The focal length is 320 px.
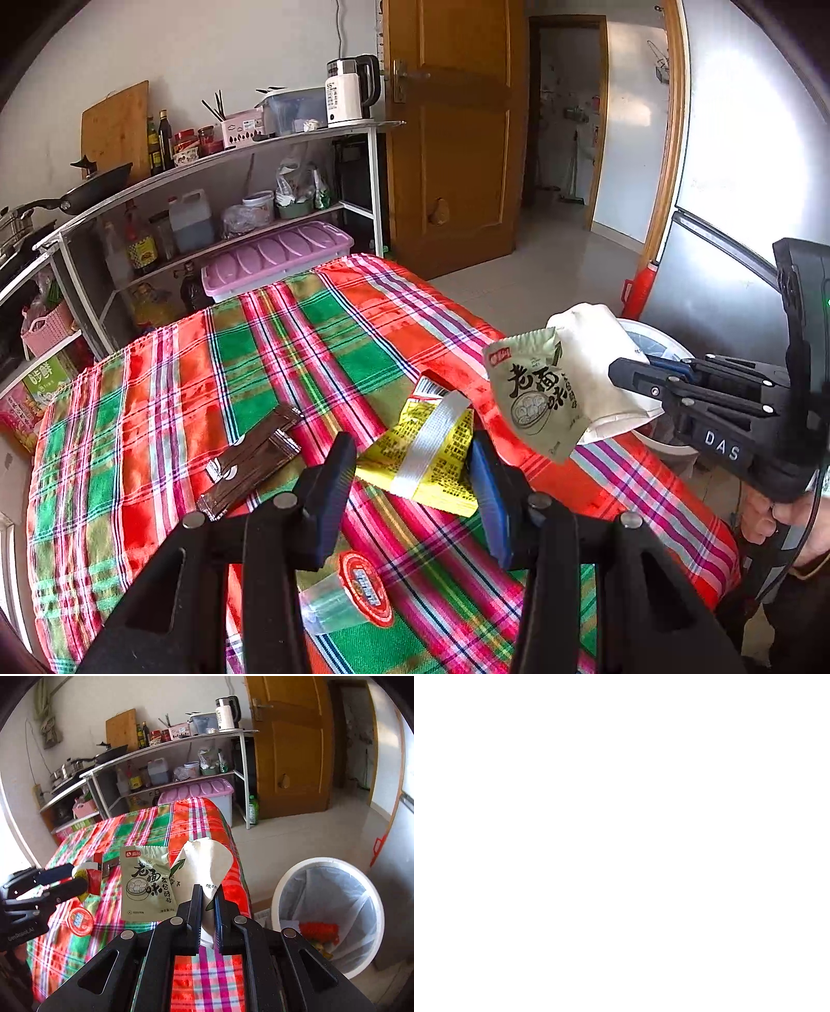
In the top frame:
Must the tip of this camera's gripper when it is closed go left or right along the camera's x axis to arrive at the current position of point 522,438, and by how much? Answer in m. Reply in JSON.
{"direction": "right", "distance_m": 0.060}

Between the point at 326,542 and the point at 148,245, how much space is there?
4.029ft

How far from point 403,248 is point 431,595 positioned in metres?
1.270

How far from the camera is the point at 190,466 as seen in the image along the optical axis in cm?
19.8

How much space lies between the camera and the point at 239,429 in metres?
0.230

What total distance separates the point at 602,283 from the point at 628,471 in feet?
5.450

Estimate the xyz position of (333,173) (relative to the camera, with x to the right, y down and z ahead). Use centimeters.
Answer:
(-32.2, -77.6, 116.9)

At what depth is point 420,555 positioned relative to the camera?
0.538 feet

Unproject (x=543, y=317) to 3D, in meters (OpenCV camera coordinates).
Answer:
(0.556, -0.166, 1.255)

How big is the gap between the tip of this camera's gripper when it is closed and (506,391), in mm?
64

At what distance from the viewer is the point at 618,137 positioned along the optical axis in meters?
1.570

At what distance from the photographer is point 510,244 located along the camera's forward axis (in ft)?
5.373

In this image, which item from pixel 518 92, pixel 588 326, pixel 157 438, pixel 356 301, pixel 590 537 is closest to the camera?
pixel 590 537

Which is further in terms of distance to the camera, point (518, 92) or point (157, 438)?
point (518, 92)

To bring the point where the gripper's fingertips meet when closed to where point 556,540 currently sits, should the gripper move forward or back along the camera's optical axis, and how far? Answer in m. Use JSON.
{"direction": "back", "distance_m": 0.072}

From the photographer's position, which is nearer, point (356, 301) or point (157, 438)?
point (157, 438)

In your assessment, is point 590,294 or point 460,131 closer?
point 460,131

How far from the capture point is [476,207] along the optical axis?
4.454 feet

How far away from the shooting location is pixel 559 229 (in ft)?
6.994

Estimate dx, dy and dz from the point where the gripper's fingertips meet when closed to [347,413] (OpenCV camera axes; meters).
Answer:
(-0.049, 0.009, 0.115)

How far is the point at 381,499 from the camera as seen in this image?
193 mm

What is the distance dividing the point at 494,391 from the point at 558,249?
2.009 m

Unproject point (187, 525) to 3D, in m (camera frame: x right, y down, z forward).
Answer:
(-0.057, 0.043, 0.058)

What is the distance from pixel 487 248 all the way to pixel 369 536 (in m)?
1.581

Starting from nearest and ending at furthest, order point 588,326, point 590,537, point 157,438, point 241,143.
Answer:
1. point 590,537
2. point 588,326
3. point 157,438
4. point 241,143

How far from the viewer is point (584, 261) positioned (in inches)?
67.72

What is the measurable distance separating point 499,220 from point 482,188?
230 mm
